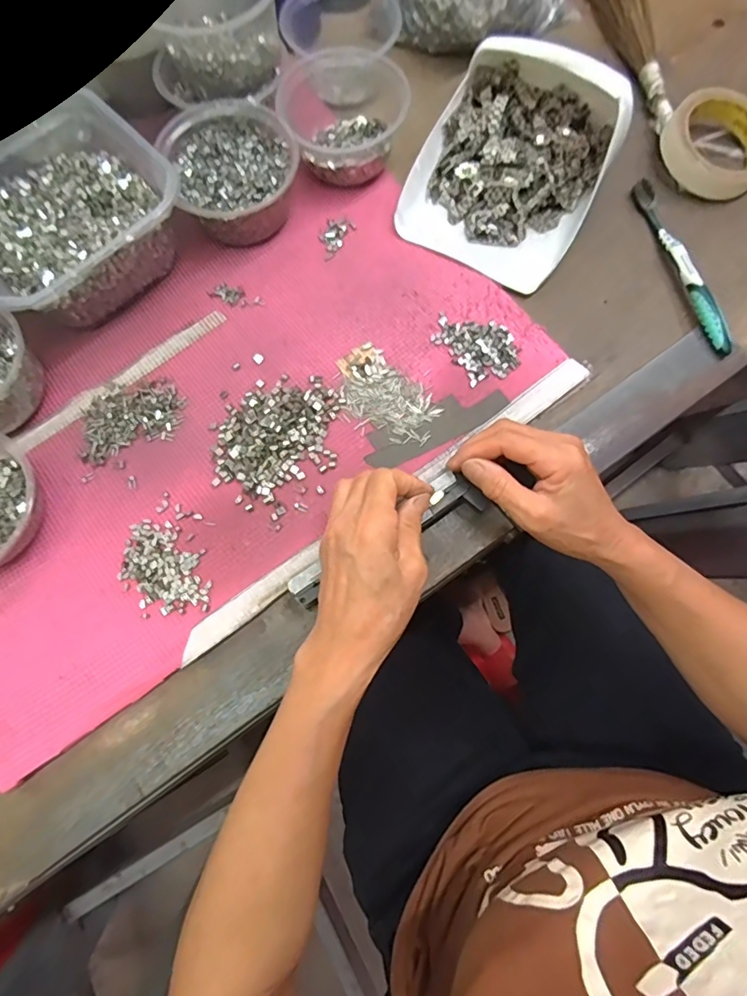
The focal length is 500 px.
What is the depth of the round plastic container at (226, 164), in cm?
44.7
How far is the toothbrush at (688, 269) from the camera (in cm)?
43.7
